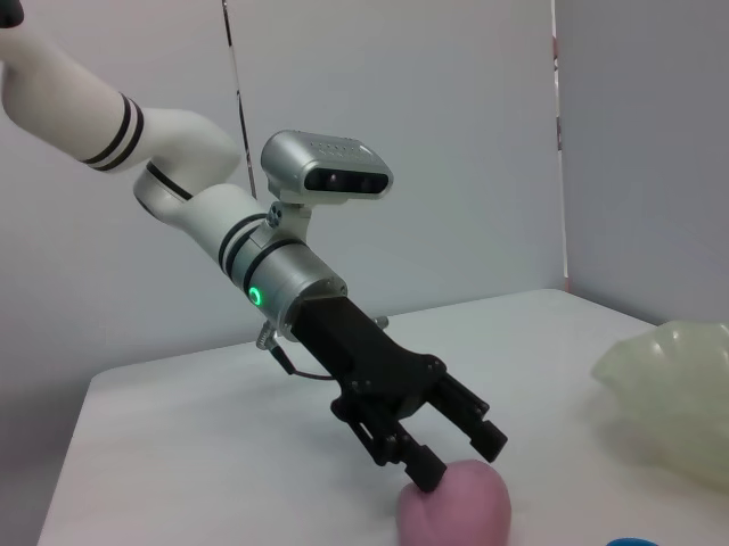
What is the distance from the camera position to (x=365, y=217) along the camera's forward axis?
86.6 centimetres

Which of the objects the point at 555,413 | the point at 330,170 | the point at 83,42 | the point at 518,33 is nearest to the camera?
the point at 330,170

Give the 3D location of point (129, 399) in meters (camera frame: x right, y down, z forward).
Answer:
(-0.244, 0.126, 0.699)

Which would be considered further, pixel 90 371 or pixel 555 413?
pixel 90 371

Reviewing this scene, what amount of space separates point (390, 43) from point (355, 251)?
254mm

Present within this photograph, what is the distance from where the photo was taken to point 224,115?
0.802 metres

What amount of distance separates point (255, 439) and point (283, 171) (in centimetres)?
24.5

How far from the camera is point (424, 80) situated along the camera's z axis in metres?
0.843

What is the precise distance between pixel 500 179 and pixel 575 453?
1.548 feet

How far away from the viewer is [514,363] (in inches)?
26.99

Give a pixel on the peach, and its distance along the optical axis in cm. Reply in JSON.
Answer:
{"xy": [456, 507], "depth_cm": 38.5}

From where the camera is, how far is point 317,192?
17.81 inches

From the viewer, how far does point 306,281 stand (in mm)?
463

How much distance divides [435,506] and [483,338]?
394mm

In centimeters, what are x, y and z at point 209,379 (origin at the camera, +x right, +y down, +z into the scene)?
(-17.2, 11.1, 73.1)

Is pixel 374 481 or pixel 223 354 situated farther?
pixel 223 354

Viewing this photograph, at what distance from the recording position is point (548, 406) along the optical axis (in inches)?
22.78

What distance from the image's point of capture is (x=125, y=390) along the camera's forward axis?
2.384 ft
